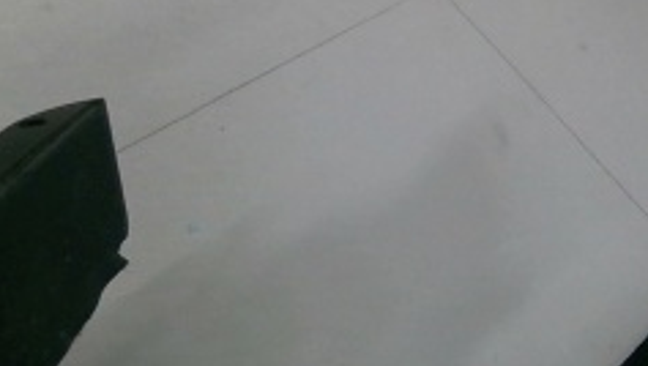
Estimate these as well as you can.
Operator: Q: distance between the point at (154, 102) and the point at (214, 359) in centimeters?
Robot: 5.9
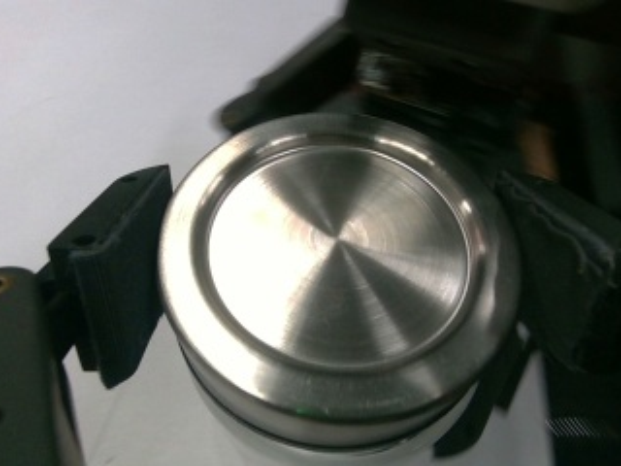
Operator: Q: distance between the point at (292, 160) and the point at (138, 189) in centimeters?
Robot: 3.5
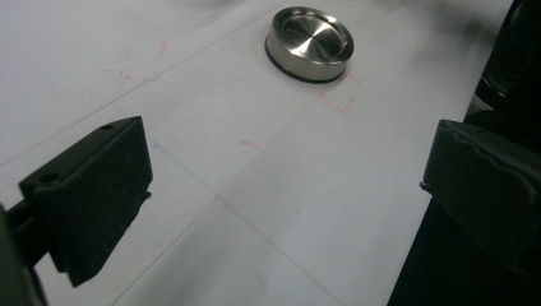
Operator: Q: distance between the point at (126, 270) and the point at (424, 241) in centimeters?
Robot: 17.0
